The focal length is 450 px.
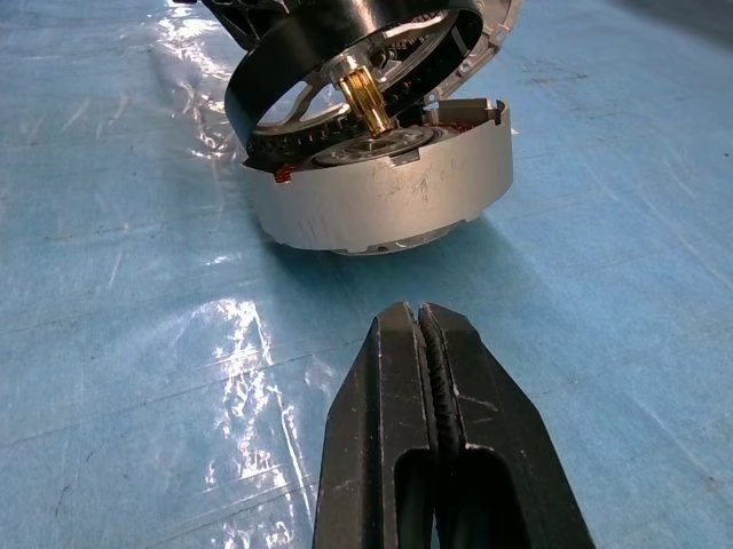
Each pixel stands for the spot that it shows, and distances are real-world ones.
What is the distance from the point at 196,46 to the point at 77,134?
128 millimetres

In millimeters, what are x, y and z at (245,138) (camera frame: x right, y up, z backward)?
(-37, 44, -147)

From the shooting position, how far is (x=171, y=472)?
0.380 ft

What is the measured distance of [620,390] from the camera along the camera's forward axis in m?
0.144

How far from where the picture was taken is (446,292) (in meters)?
0.167

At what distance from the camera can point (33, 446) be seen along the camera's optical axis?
0.118 m

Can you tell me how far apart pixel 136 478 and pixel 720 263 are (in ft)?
0.764

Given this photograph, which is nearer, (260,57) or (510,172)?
(260,57)

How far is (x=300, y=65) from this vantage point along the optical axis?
0.116 meters

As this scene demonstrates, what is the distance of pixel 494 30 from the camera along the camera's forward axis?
0.555ft

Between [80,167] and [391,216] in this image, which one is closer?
[391,216]

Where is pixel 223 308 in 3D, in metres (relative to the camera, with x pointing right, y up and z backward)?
(-0.046, -0.011, -0.154)

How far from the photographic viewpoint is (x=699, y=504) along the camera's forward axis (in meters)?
0.121

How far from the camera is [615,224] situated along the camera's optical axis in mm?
204

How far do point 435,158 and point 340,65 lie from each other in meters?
0.037

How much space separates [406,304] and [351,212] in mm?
40

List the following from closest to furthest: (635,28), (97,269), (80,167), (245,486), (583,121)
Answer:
1. (245,486)
2. (97,269)
3. (80,167)
4. (583,121)
5. (635,28)

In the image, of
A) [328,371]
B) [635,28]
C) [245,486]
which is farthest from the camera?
[635,28]

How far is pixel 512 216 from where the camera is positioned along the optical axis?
0.663ft

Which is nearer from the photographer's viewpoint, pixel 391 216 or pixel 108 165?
pixel 391 216

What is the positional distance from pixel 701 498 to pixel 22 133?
30.6cm

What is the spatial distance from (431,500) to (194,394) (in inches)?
3.50

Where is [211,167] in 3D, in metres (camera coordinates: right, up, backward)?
(-0.069, 0.050, -0.211)
